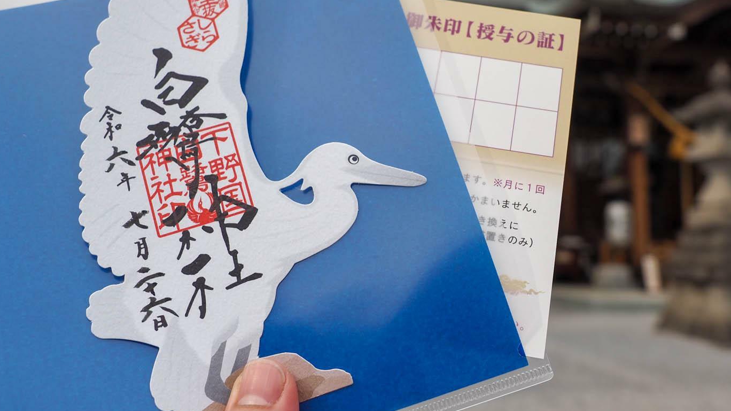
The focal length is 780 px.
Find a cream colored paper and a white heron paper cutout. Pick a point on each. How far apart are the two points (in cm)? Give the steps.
Cream colored paper: at (507, 133), depth ~ 27.1 cm
White heron paper cutout: at (199, 184), depth ~ 26.4 cm
Difference in the image plane ~ 10.6 cm
Depth difference = 27.1 - 26.4 = 0.7 cm
Straight-line distance = sqrt(difference in the image plane**2 + depth difference**2) = sqrt(10.6**2 + 0.7**2) = 10.6 cm
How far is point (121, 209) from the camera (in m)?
0.258
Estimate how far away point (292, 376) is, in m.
0.247
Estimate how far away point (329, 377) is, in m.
0.247
